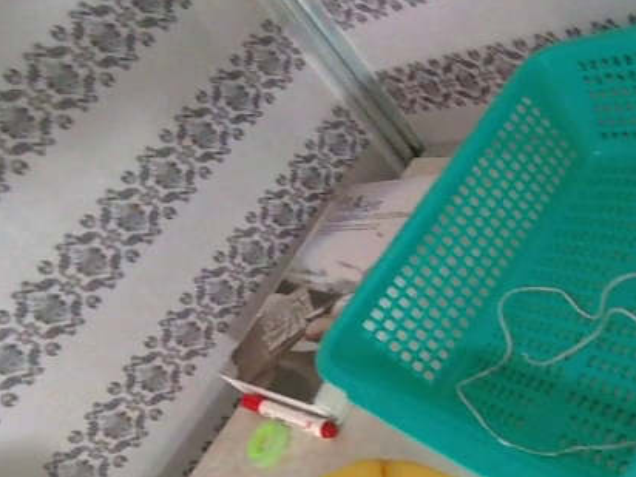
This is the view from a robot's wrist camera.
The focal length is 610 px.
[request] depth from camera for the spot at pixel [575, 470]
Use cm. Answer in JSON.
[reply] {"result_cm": 35.9}
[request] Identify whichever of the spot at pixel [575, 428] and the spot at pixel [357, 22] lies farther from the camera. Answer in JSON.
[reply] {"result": "spot at pixel [357, 22]"}
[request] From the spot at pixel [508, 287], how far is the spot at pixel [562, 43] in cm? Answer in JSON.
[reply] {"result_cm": 21.2}
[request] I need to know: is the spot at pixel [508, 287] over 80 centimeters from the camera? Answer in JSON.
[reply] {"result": false}
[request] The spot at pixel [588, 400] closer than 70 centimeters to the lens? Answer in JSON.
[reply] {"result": true}
